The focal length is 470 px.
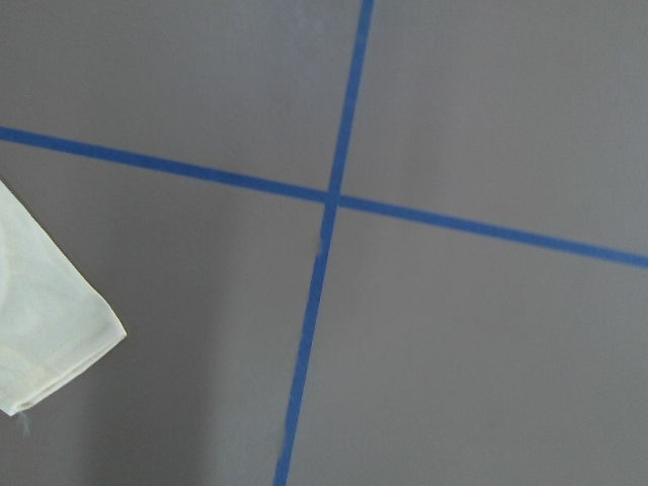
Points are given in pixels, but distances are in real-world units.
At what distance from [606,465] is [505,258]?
0.192 meters

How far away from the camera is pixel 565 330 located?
0.387 meters

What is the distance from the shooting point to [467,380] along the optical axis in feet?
1.238

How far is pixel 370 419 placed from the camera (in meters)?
0.368

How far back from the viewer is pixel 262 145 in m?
0.367

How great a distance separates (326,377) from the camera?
36.6 cm

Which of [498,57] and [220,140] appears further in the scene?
[498,57]

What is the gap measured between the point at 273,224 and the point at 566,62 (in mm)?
281

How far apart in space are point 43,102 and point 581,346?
1.535 ft

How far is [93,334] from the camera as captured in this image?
1.136 ft

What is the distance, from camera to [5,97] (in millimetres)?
349

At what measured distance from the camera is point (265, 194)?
366 mm

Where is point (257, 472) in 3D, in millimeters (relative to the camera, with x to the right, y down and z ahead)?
(-52, 177, 358)

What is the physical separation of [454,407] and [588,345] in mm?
125

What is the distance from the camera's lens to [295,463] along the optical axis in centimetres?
36.1

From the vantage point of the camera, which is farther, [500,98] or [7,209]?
[500,98]

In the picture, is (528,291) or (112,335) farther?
(528,291)

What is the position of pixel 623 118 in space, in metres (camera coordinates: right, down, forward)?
(0.254, -0.104, 0.398)

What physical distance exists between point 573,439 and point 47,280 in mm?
434

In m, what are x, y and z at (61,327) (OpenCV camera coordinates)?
(-0.195, 0.064, 0.346)

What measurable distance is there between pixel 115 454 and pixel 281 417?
4.94 inches
